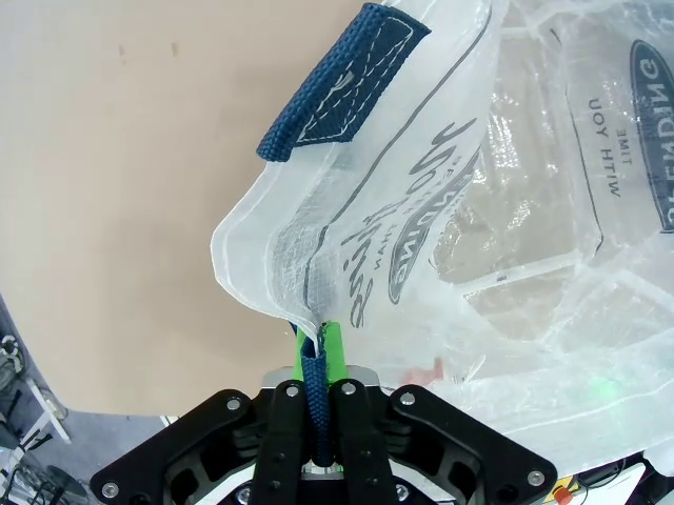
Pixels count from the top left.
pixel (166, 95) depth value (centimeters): 30.0
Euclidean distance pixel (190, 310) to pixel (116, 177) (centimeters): 15.3
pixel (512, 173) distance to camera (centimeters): 30.4
